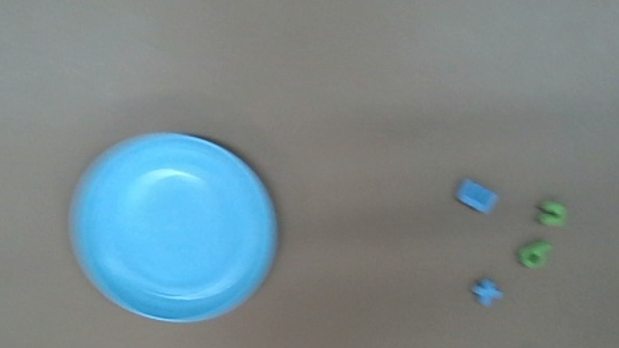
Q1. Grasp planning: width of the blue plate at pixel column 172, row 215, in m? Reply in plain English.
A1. The true width of the blue plate at pixel column 172, row 215 is 0.206 metres.

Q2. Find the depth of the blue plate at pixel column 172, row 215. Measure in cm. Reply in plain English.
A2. The distance from the camera to the blue plate at pixel column 172, row 215 is 54.3 centimetres.

